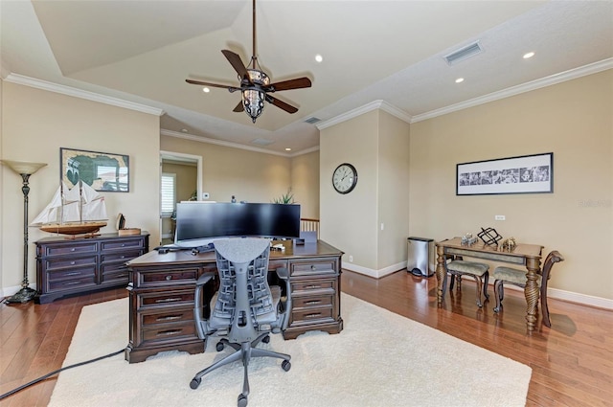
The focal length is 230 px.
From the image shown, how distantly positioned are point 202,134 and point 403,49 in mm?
5005

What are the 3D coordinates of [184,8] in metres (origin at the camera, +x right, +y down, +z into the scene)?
(-1.39, -2.22, 2.58)

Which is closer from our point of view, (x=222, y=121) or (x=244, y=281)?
(x=244, y=281)

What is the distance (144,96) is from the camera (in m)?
3.87

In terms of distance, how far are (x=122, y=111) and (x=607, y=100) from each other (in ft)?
24.0

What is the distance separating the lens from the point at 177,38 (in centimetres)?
303

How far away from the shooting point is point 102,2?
93.7 inches

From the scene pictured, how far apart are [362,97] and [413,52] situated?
120cm

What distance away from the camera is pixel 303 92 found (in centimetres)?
397

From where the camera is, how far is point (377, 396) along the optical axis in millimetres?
1617

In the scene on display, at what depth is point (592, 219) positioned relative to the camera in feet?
10.2

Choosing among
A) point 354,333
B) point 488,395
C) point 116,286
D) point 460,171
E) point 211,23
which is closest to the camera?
point 488,395

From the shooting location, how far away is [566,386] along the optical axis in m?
1.72

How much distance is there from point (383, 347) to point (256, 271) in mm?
1495

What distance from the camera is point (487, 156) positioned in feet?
13.1

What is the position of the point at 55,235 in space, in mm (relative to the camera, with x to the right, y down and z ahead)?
(-3924, 493, 3535)

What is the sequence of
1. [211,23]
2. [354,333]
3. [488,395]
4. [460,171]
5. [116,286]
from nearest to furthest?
[488,395]
[354,333]
[211,23]
[116,286]
[460,171]

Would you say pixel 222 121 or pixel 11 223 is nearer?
pixel 11 223

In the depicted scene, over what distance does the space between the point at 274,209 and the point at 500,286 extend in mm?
3122

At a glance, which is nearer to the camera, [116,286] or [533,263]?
[533,263]

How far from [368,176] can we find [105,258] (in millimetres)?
4583

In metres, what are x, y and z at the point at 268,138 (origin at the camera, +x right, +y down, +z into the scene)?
(-1.05, -1.81, 6.28)

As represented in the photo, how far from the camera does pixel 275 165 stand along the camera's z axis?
305 inches
